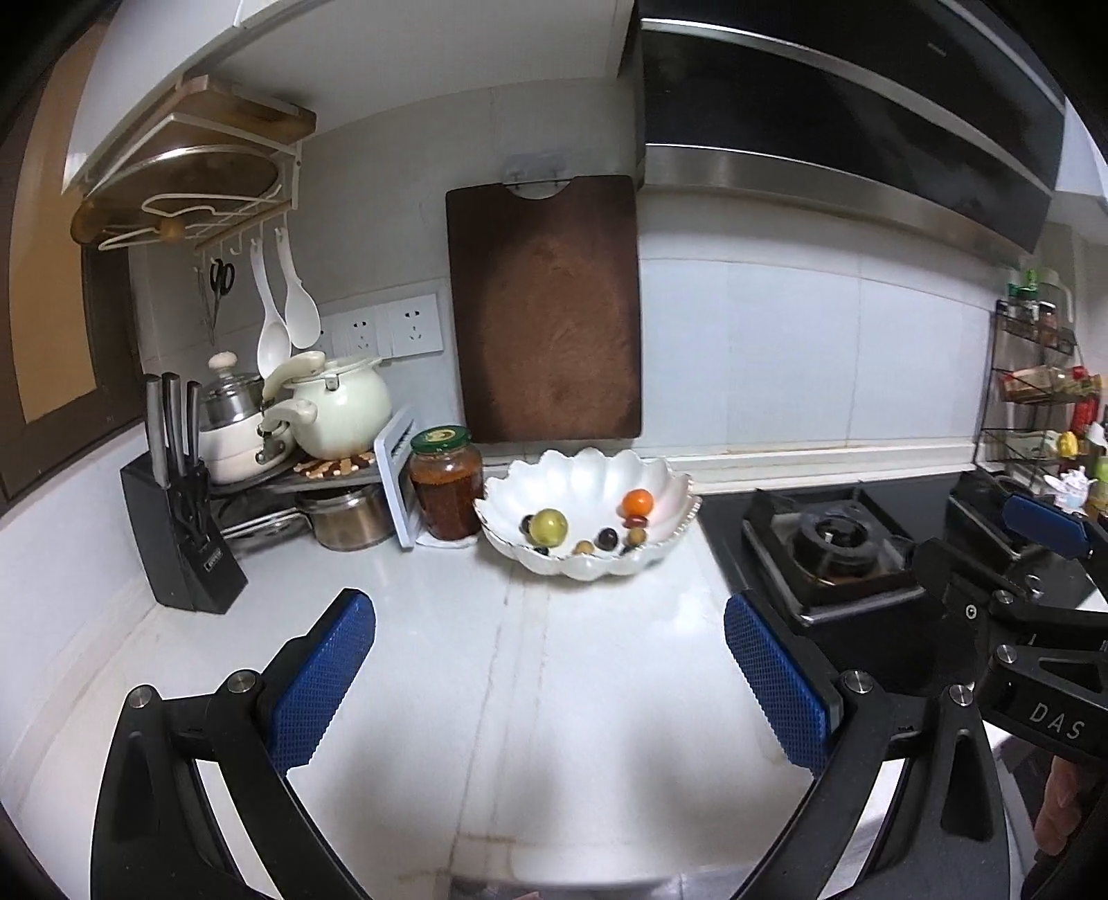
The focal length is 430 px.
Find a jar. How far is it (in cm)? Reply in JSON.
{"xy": [444, 470], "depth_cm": 54.0}
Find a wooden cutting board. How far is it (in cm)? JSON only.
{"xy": [544, 276], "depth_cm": 54.5}
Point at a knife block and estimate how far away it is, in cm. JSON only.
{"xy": [190, 573], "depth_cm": 39.8}
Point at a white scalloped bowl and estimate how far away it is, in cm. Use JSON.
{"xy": [586, 485], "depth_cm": 65.3}
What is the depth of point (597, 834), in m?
0.21
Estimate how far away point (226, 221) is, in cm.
41.7
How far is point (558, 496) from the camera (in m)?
0.64
